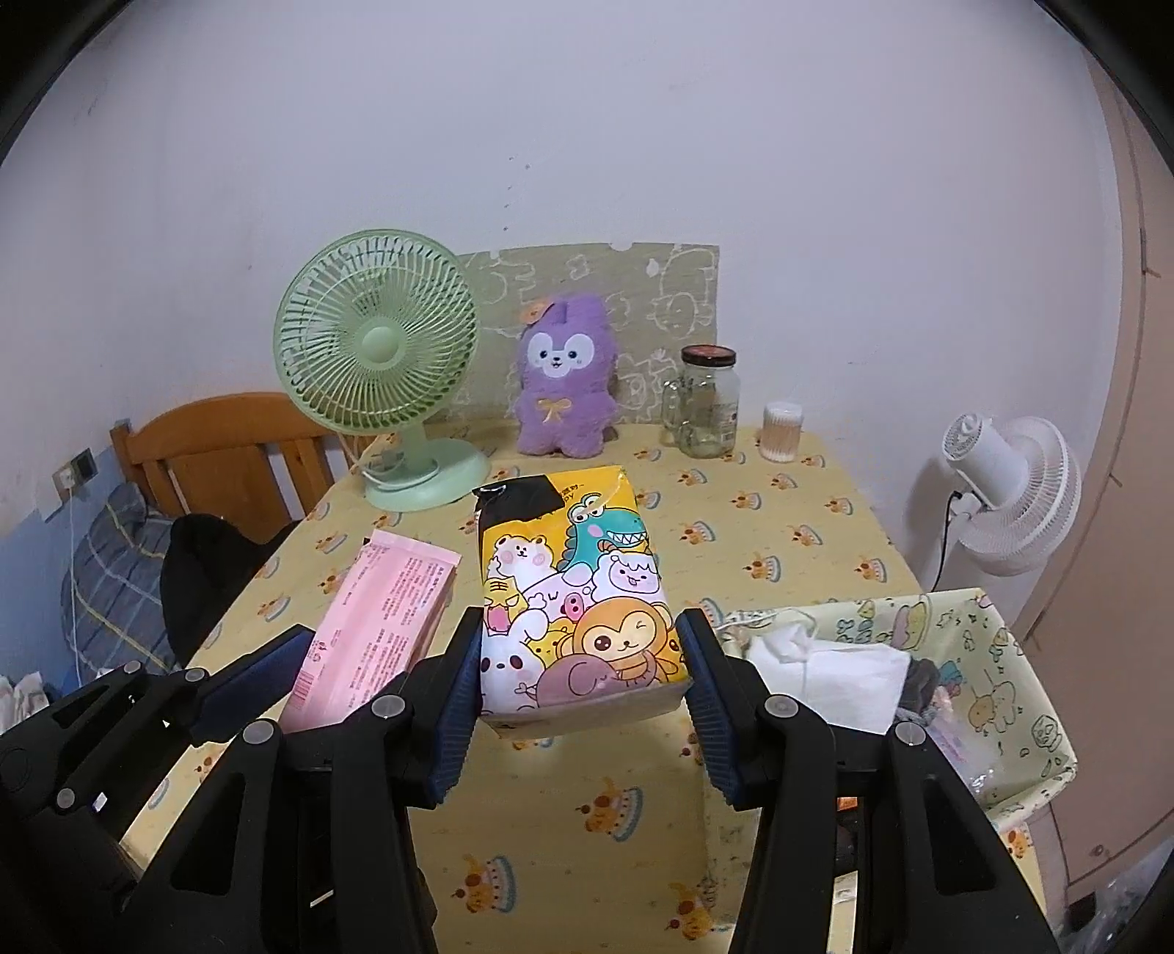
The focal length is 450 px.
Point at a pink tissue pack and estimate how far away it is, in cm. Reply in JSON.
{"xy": [381, 621], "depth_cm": 13.3}
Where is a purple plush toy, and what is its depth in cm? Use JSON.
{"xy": [564, 409], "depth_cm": 57.8}
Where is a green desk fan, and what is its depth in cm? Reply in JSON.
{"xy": [376, 323], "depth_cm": 36.7}
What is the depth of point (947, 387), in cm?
59.8
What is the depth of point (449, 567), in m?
0.15
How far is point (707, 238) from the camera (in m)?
0.54
